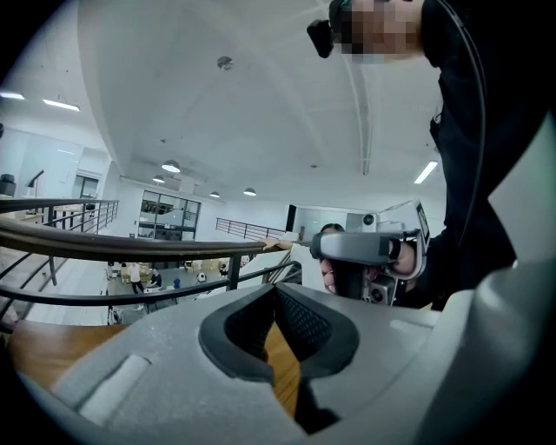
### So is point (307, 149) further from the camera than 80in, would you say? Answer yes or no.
Yes.

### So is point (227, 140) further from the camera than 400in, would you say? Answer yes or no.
No.

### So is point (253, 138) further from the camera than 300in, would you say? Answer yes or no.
No.

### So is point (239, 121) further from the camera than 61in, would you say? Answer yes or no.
Yes.

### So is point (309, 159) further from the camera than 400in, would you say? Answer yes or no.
No.

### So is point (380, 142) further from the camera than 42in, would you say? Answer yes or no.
Yes.

